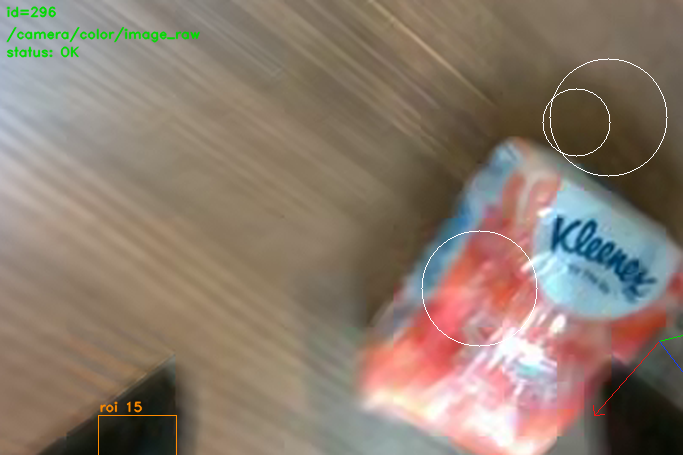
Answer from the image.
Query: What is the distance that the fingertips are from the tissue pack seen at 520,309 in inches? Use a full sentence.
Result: Distance from the claw tips to the tissue pack seen at 520,309 is estimated at 1.5 inches.
